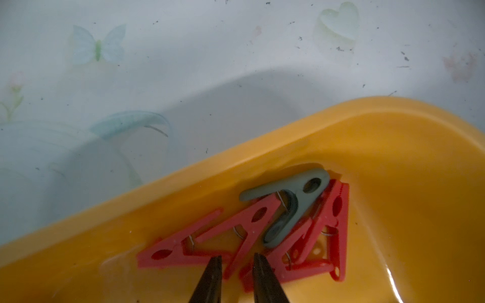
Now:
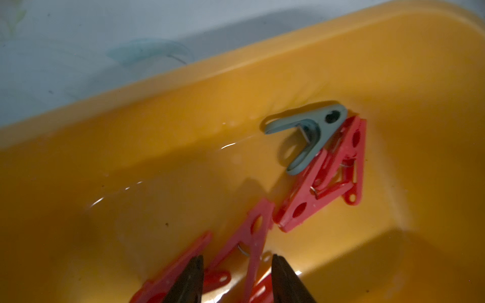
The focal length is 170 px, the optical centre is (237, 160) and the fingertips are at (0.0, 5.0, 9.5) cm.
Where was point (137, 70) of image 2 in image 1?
[116, 142]
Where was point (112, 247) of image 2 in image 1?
out of view
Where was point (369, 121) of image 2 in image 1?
[352, 185]
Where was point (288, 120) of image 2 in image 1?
[263, 190]
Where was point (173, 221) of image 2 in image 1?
[144, 298]
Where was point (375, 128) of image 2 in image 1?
[359, 191]
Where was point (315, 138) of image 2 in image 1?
[293, 207]
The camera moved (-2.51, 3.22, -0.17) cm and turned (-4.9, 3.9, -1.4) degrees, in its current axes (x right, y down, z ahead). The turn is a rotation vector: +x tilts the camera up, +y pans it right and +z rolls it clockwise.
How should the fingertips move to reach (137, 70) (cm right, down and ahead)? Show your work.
In image 1: (116, 142)
Lens distortion: small
With the camera's turn undone = (116, 142) rotated by (4.9, -3.9, 1.4) degrees = (96, 122)
Shift in y = 122 − 70 = 52 px
Pixels from centre = 122 − 160 = -38 px
Depth = (focal length × move down − pixels from centre × move ahead) ÷ shift = (170 × 3.22 − (-38) × (-0.17)) ÷ 52 = (547.4 − 6.46) ÷ 52 = 540.94 ÷ 52 = 10.4 cm
Right of the camera ≈ -6.1 cm
Down from the camera ≈ -5.2 cm
Offset = (right, down, depth) − fingertips = (-6.1, -5.2, 10.4) − (0.0, 5.0, 9.5) = (-6.1, -10.2, 0.9) cm
Between the fingers? no
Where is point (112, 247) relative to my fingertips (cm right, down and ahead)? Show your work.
In image 1: out of view, so can't triangulate
Depth ≈ 10.1 cm
Right of the camera ≈ -7.5 cm
Down from the camera ≈ 4.8 cm
Offset = (right, down, depth) − fingertips = (-7.5, 4.8, 10.1) − (0.0, 5.0, 9.5) = (-7.5, -0.2, 0.6) cm
Between the fingers? no
